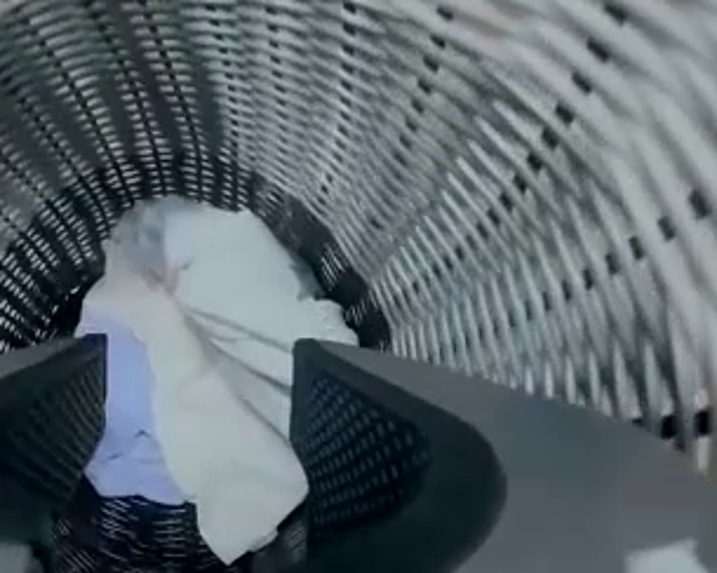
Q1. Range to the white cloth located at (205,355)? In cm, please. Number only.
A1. 25.4

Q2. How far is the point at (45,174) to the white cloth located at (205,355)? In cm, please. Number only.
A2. 18.7

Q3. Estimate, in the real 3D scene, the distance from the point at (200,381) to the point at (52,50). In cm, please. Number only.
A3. 25.3

